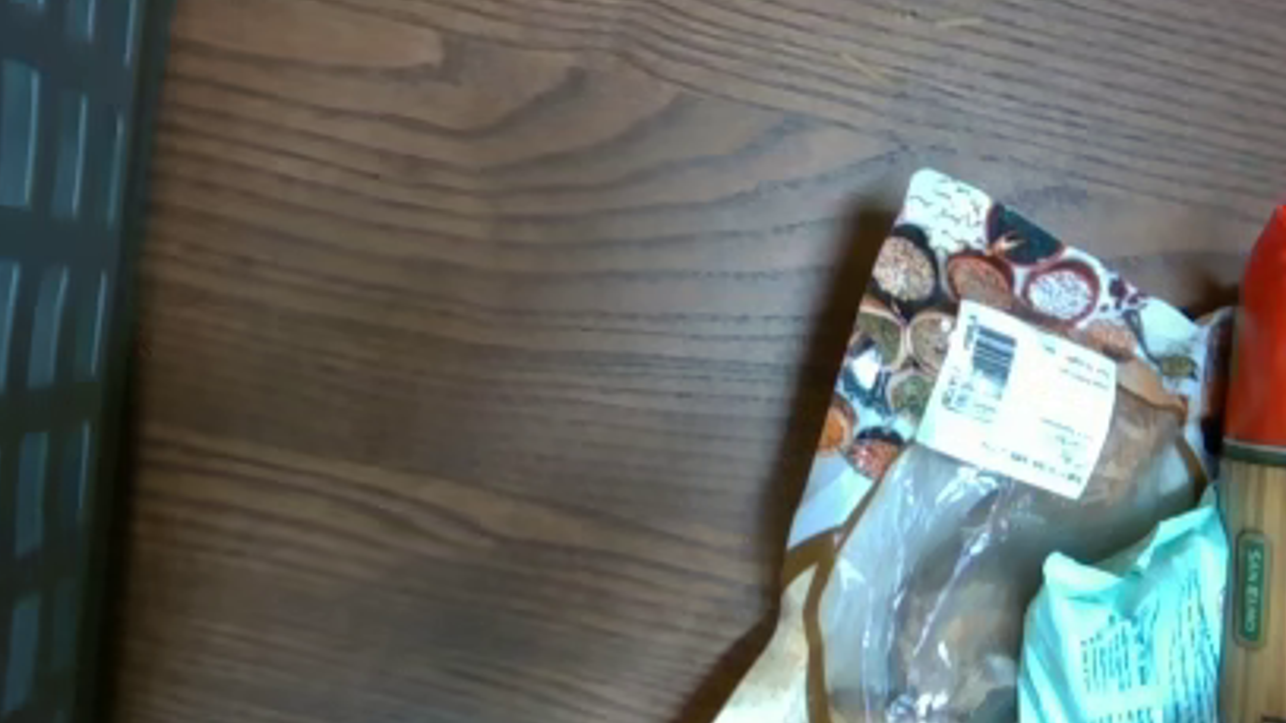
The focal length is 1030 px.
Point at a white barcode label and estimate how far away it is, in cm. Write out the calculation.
Position in the image: (1015, 421)
Edges: (997, 472), (1046, 336)
Span in the image = √((1046 − 997)² + (472 − 336)²) = 145 px
Physical span ≈ 3.9 cm
Depth = focal length × physical span / span in the image = 1030 × 3.9 / 145 = 27.7 cm
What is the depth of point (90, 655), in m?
0.29
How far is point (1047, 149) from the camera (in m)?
0.29
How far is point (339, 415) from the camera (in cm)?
29.6
